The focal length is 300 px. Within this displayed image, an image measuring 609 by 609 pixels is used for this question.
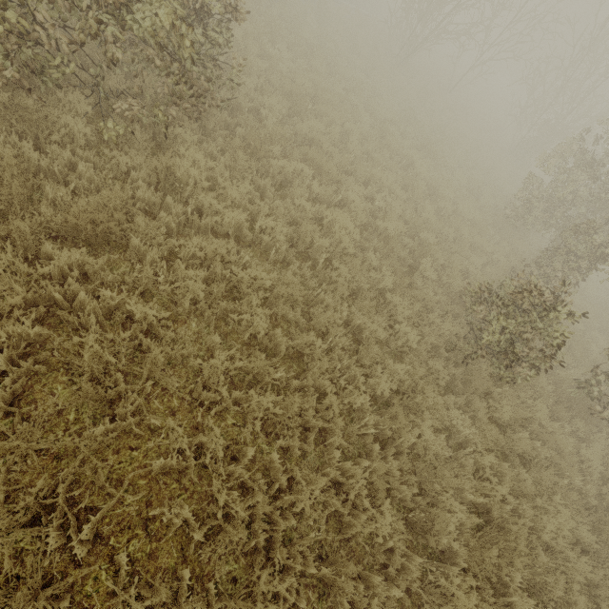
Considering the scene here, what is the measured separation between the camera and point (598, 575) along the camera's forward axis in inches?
191

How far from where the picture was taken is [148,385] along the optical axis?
358 centimetres

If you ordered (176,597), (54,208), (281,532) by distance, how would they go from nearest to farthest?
(176,597)
(281,532)
(54,208)

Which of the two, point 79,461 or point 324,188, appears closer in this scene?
point 79,461

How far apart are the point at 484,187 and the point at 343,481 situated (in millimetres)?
13888

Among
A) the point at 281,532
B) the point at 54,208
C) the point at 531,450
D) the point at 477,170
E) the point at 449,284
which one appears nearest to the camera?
the point at 281,532

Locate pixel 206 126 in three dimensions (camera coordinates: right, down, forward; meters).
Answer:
(-1.98, -3.58, 6.11)

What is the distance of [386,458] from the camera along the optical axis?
4.43 meters

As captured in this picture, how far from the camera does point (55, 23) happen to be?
16.7 ft

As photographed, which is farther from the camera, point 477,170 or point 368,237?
point 477,170

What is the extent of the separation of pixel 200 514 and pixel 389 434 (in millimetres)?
2711

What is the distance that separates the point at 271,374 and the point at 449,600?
11.3ft

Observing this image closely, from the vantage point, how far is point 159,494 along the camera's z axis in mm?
3127

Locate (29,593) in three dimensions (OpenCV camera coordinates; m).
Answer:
(-2.01, 2.11, 2.22)

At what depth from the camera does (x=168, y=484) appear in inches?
126

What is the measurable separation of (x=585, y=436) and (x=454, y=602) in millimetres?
6230

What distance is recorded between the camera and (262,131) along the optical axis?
6512 mm

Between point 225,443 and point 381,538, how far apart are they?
208 cm

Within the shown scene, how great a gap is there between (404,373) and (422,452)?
1.27 meters

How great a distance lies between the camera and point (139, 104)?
480cm

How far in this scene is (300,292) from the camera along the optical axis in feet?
17.3

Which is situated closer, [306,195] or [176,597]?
[176,597]
